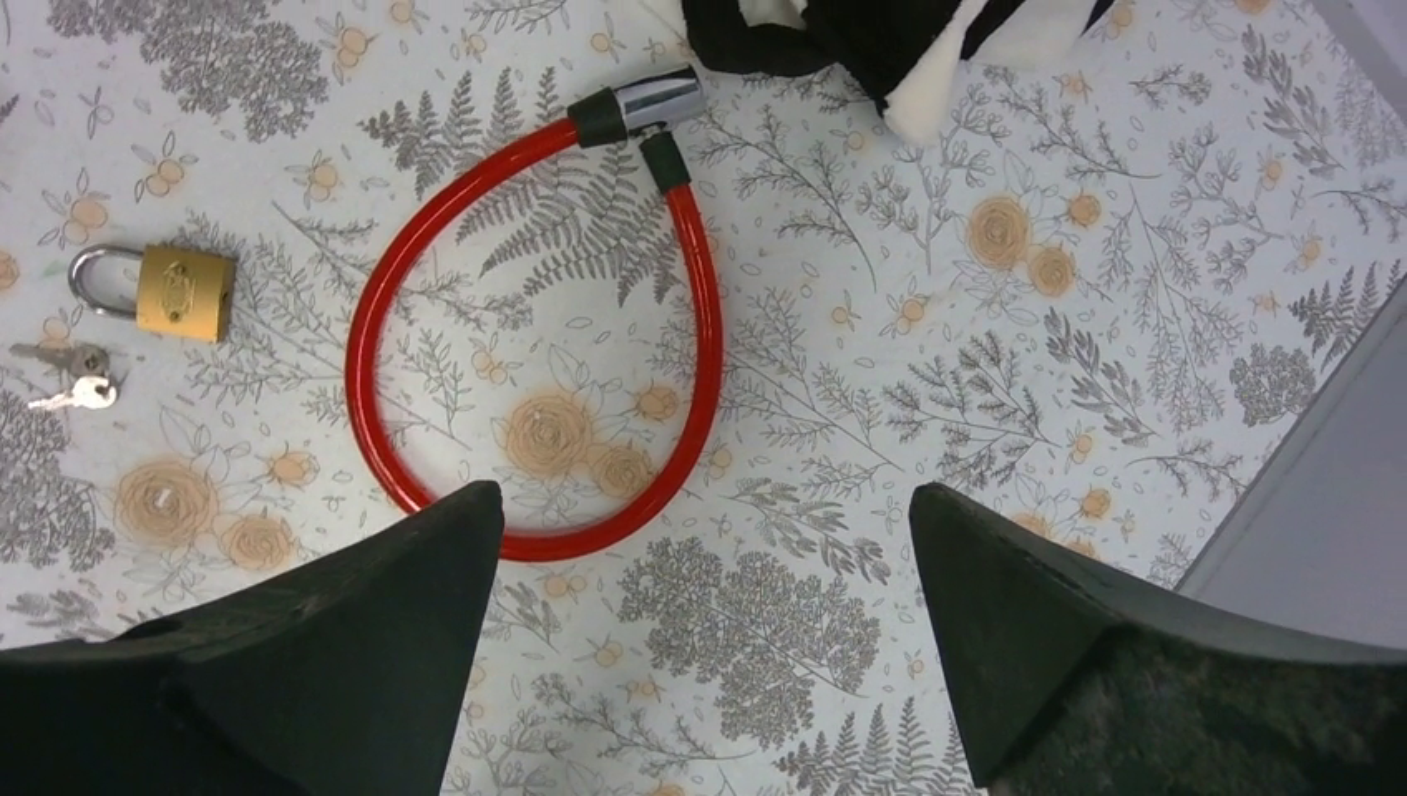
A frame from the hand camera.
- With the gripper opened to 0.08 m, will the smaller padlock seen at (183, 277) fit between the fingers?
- Yes.
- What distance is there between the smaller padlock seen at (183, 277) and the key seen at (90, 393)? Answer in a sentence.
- I'd say 0.07 m.
